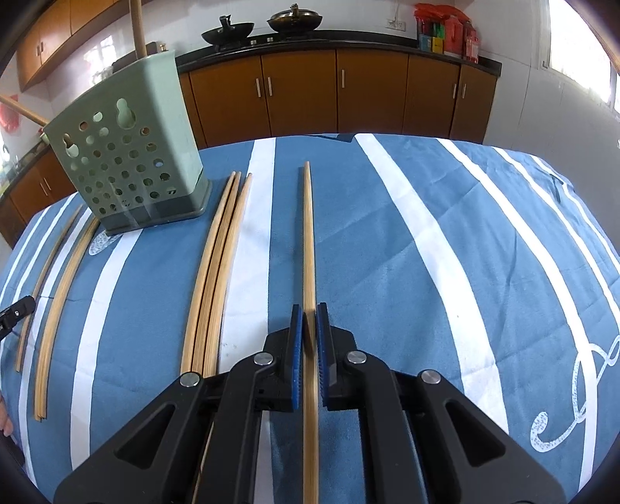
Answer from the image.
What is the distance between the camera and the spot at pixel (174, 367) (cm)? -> 11.0 centimeters
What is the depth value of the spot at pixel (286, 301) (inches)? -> 5.4 inches
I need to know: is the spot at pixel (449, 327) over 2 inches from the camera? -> Yes
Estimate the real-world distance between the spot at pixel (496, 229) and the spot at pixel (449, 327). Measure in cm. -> 12.0 centimeters
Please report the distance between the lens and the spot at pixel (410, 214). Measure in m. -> 0.182 meters
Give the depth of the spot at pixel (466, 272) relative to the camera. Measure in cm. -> 14.2 centimeters
